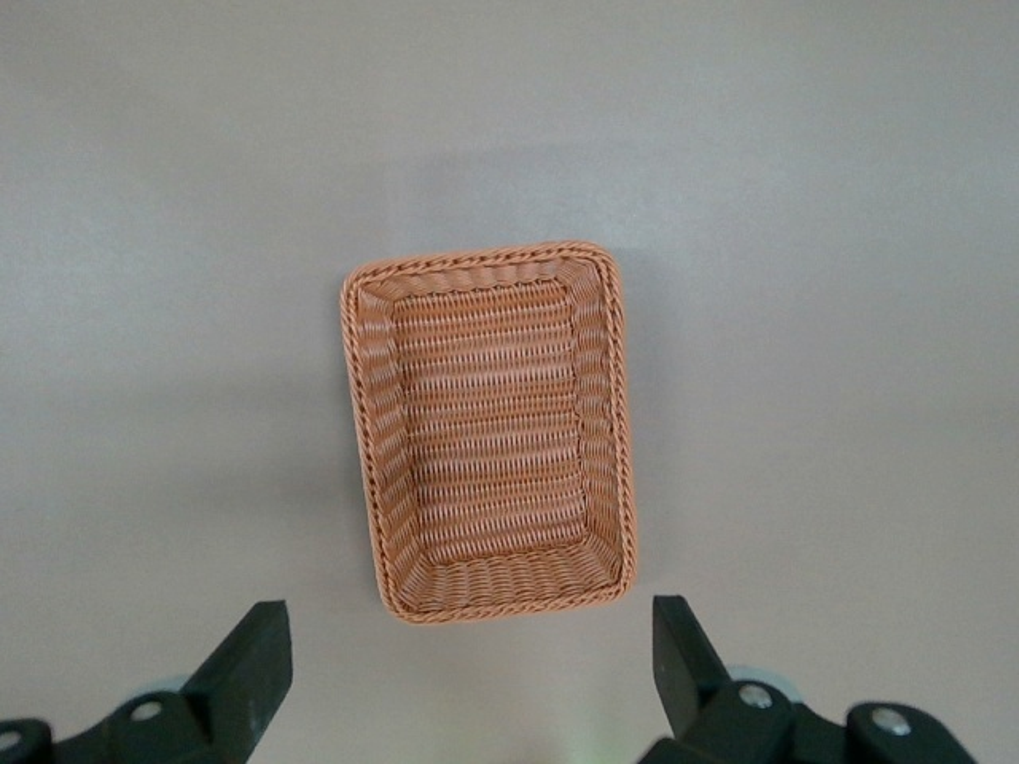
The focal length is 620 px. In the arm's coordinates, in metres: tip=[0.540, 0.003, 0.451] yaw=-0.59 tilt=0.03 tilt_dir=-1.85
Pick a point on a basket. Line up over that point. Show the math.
Basket: pixel (486, 370)
Where the gripper would land: (493, 377)
Error right in the picture: about -0.006 m
Error up in the picture: about 0.008 m
Picture right, in the arm's axes = (cos(yaw), sin(yaw)) = (cos(-0.59), sin(-0.59)) = (0.831, -0.556)
Picture up, in the arm's axes = (-sin(yaw), cos(yaw)) = (0.556, 0.831)
Move = error right * picture right + error up * picture up = -0.006 * (0.831, -0.556) + 0.008 * (0.556, 0.831) = (-0.001, 0.010) m
Target = tip + move = (0.540, 0.003) + (-0.001, 0.010) = (0.539, 0.013) m
Distance to move = sqrt((-0.001)^2 + 0.010^2) = 0.010 m
Lined up already (within 0.02 m)? 0.010 < 0.02, so yes
